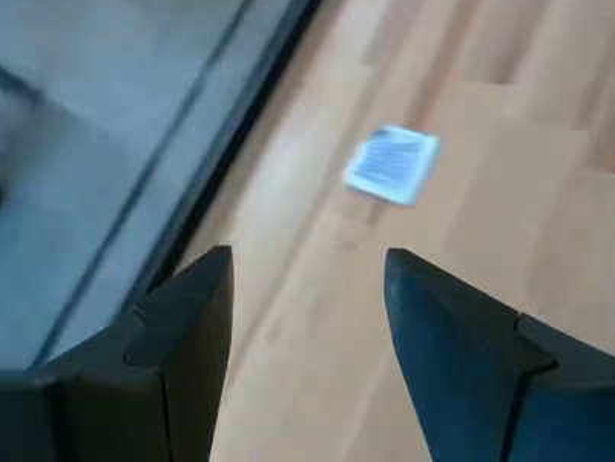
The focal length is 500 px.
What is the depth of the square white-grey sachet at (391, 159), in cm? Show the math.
Real size ≈ 5.2 cm
Edge pixels: (378, 198), (403, 127)
Size in pixels = √((403 - 378)² + (198 - 127)²) = 75 px
Distance from the camera = focal length · real size / size in pixels = 500 · 5.2 / 75 = 34.7 cm
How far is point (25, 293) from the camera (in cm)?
208.8
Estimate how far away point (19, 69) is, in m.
3.183
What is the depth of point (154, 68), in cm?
236.6
